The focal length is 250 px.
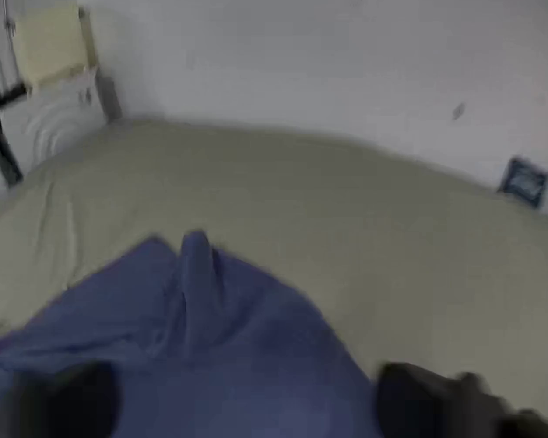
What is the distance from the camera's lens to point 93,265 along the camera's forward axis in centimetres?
31.8

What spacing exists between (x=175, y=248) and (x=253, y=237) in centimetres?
12.0

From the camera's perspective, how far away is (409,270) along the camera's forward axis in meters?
0.323

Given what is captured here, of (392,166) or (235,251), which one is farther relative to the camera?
(392,166)

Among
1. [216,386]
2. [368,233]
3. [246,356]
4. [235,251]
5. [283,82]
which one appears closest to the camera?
[216,386]

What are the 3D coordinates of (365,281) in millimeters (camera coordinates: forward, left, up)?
(310, -122, -80)

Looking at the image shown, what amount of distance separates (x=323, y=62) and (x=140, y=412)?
89.5 cm

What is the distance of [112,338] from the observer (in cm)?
23.3

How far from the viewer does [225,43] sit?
2.432 ft

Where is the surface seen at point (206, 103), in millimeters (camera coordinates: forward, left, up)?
(928, 262, 475)

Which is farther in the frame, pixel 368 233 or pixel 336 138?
pixel 336 138

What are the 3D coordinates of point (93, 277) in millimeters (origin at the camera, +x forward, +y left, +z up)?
(300, 270, -82)

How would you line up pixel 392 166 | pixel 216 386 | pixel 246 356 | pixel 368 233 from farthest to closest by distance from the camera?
pixel 392 166
pixel 368 233
pixel 246 356
pixel 216 386

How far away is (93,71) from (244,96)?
3.258 ft

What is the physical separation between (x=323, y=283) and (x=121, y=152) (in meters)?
0.718

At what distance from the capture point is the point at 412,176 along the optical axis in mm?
543

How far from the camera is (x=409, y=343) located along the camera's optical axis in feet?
0.785

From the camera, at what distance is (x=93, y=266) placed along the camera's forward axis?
0.317m

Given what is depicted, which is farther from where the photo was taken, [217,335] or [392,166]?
[392,166]

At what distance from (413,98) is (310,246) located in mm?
607

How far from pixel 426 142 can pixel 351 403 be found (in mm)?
761

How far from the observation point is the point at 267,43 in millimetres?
699

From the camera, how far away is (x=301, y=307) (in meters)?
0.274
